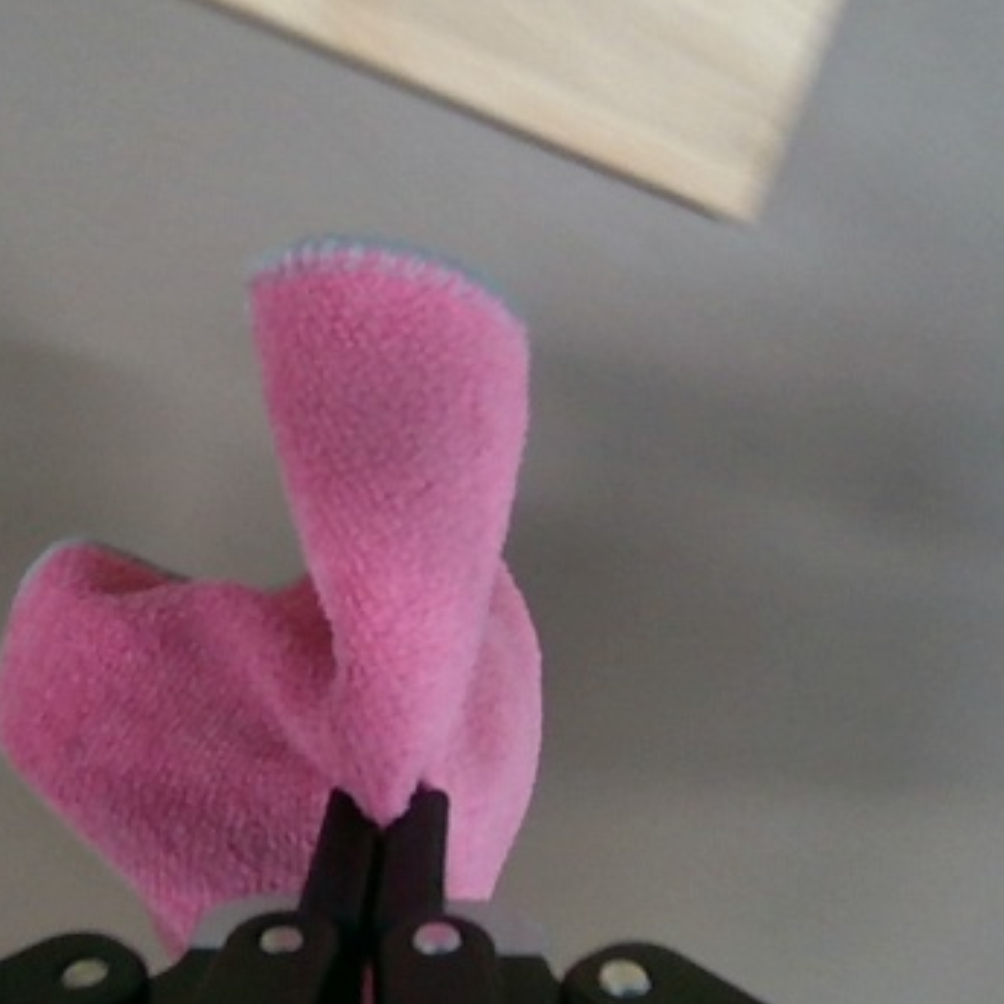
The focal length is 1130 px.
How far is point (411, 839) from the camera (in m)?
0.144
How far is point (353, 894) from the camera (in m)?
0.131
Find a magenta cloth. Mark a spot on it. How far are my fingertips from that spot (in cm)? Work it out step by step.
Where the fingertips would meet: pixel (386, 895), depth ≈ 16.4 cm
Magenta cloth: pixel (187, 720), depth ≈ 16.1 cm
Ahead = object depth - fingertip depth = 16.1 - 16.4 = -0.3 cm
Right of the fingertips ≈ -2.8 cm
Down from the fingertips ≈ -2.6 cm
Straight-line distance = √(ahead² + right² + down²) = √((-0.3)² + (-2.8)² + (-2.6)²) = 3.8 cm
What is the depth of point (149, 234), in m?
0.409
